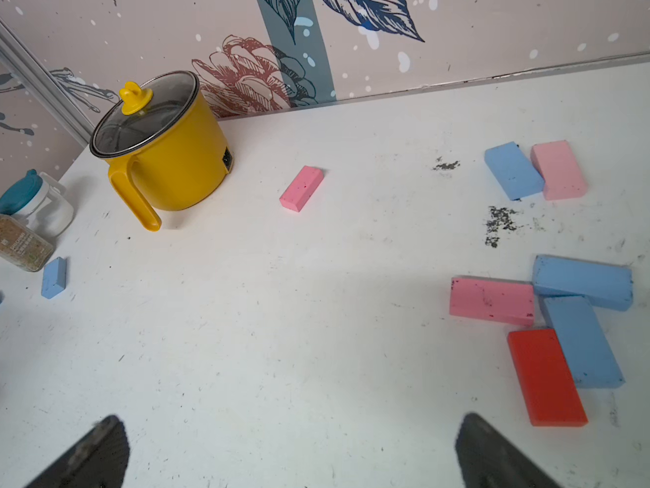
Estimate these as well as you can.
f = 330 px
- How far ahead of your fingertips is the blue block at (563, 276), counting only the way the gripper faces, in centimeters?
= 16.7
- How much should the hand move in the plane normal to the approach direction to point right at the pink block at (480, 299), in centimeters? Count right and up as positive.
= [15.6, -7.8]
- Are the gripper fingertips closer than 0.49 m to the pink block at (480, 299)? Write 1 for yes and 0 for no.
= 1
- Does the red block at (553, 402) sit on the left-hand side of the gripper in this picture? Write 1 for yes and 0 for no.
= 0
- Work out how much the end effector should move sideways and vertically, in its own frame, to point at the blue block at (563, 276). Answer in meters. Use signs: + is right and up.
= [0.217, -0.056]
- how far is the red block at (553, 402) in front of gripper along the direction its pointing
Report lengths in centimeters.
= 9.7
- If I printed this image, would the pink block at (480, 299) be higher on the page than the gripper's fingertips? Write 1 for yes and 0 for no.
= 1
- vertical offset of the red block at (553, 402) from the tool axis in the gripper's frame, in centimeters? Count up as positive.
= -10.6
